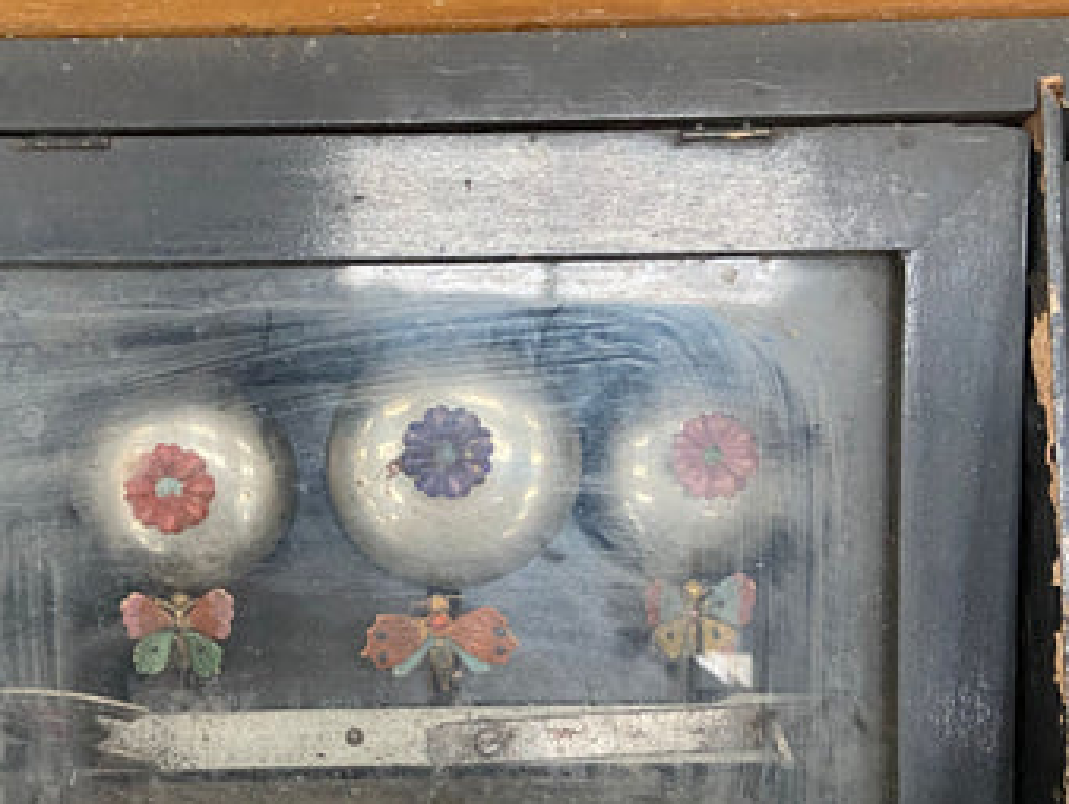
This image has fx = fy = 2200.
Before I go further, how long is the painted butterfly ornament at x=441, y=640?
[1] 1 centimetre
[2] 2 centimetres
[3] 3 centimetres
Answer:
3
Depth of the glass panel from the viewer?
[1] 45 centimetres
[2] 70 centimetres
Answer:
1
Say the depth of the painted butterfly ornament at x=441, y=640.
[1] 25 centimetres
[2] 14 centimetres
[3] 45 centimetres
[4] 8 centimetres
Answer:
3
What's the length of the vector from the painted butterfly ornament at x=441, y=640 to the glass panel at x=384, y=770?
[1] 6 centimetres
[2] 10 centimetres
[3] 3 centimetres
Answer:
3
